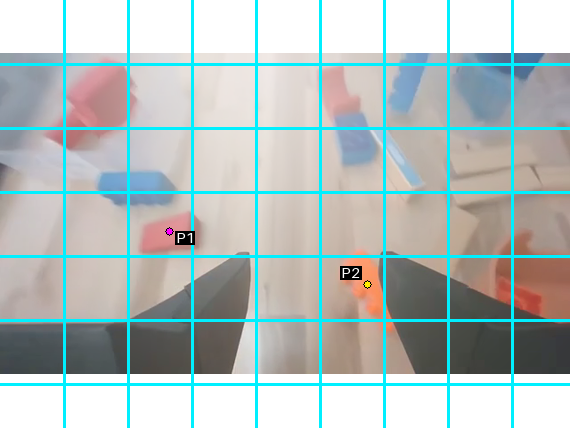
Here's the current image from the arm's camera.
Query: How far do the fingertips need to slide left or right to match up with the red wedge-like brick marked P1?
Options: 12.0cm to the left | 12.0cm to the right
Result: 12.0cm to the left
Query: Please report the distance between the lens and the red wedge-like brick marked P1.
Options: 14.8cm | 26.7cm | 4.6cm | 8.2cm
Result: 26.7cm
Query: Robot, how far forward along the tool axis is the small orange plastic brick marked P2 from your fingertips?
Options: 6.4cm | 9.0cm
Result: 9.0cm
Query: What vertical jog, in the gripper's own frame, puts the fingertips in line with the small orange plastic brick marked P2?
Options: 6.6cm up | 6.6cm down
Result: 6.6cm down
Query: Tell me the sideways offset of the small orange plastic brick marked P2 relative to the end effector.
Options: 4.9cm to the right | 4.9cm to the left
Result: 4.9cm to the right
